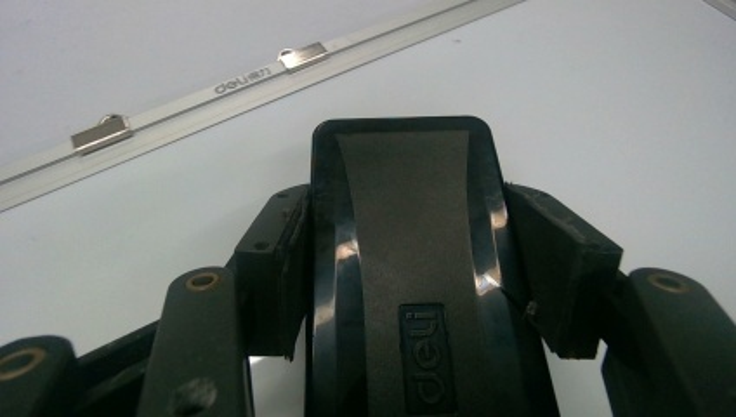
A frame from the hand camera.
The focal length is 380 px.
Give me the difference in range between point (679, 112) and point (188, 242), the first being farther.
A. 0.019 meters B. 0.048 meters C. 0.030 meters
C
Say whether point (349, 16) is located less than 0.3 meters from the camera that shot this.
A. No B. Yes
B
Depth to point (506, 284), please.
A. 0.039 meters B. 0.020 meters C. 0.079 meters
C
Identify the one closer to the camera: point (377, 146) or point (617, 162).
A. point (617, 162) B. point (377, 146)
B
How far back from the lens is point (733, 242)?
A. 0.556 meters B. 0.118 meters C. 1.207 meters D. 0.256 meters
B
